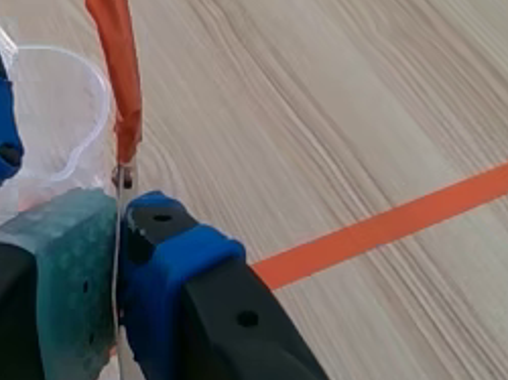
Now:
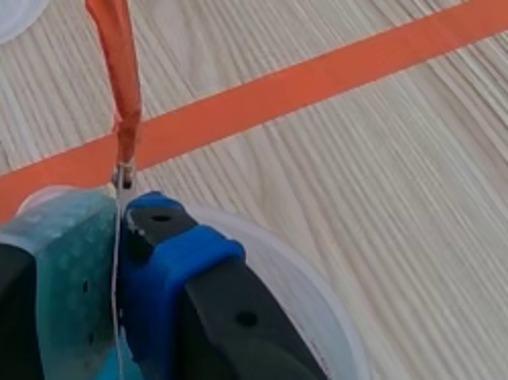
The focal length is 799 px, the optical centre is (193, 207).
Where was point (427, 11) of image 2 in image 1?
[368, 214]
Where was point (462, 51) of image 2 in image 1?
[390, 246]
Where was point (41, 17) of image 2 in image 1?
hidden
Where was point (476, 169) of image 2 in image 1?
[397, 333]
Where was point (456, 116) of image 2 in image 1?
[384, 294]
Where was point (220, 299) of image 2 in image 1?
on the gripper
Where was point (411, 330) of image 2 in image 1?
out of view
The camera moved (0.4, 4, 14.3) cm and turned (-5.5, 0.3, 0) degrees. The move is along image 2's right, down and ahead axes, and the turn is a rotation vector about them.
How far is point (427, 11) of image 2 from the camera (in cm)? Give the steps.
Same point in image 1: (368, 214)
Lens distortion: small
Without the rotation = (368, 214) rotated by (5.5, -0.3, 0) degrees = (364, 137)
Disparity in y = 137 - 11 = 126 px
Pixels from centre = 137 - 207 = -70 px
Depth = (focal length * move down - pixels from centre * move ahead) / disparity = (799 * 4 - (-70) * 14.3) / 126 = (3196 - (-1001)) / 126 = 4197 / 126 = 33.3 cm
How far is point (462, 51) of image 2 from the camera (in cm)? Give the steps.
Same point in image 1: (390, 246)
Lens distortion: small
Without the rotation = (390, 246) rotated by (5.5, -0.3, 0) degrees = (386, 169)
Disparity in y = 169 - 51 = 118 px
Pixels from centre = 169 - 207 = -38 px
Depth = (focal length * move down - pixels from centre * move ahead) / disparity = (799 * 4 - (-38) * 14.3) / 118 = (3196 - (-543.4)) / 118 = 3739.4 / 118 = 31.7 cm
